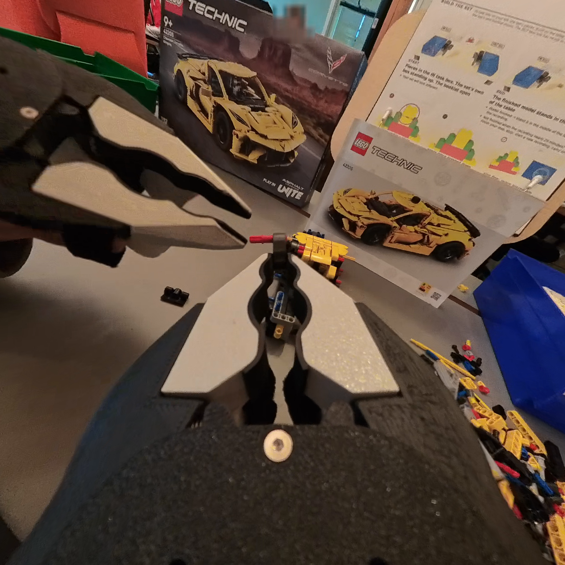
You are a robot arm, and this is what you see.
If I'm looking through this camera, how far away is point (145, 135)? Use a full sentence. The image puts point (145, 135) at a depth of 5.4 inches.
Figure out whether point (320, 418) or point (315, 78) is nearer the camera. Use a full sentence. When point (315, 78) and point (320, 418) are compared by distance to the camera, the closer is point (320, 418).
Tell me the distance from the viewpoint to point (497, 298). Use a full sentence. The distance between the lens and point (497, 298) is 16.0 inches.
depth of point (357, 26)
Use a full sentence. Looking through the camera, point (357, 26) is about 125.4 inches away.
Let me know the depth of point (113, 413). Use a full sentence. Point (113, 413) sits 2.3 inches from the camera.
